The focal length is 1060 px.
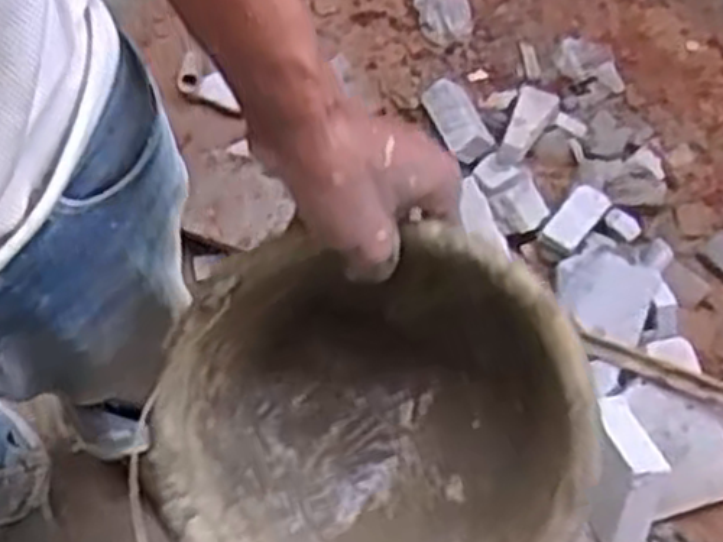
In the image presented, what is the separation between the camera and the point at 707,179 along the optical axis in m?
2.851

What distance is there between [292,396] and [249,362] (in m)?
0.038

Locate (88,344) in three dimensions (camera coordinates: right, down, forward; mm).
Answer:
(-167, 45, 628)

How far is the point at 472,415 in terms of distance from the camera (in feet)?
2.451

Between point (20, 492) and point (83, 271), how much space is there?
30.20 inches

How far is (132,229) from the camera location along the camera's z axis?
61.0 centimetres

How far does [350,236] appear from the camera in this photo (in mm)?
561

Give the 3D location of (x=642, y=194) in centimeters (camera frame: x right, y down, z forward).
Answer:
(67.3, -19.7, 286.2)

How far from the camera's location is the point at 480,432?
2.434 ft

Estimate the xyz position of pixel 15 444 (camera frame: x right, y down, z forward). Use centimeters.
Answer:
(-43.1, 21.6, 126.8)

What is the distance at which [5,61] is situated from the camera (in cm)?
41.3

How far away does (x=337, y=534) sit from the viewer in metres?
0.707

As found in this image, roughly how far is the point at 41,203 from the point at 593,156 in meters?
2.433

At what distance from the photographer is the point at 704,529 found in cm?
252.2

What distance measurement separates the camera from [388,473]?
28.73 inches
